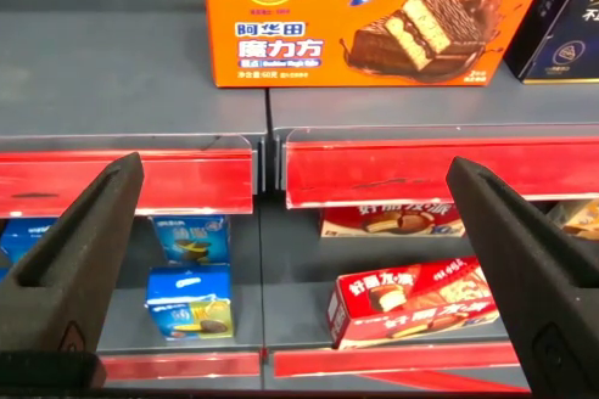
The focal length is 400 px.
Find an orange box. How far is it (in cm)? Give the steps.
Pixel: (322, 22)
Edge pixels: (210, 23), (519, 23)
Size in pixels = 519 - 210 = 309 px
Actual size: about 17.3 cm
Depth = focal length * actual size / size in pixels = 400 * 17.3 / 309 = 22.4 cm
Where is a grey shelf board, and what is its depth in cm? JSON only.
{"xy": [508, 102], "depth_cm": 24.8}
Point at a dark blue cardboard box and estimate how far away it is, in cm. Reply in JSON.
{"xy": [589, 33], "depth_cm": 23.4}
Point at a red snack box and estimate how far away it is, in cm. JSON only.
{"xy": [395, 303], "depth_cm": 46.8}
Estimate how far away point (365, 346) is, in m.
0.530
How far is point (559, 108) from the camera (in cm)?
24.4
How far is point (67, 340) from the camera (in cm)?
7.6
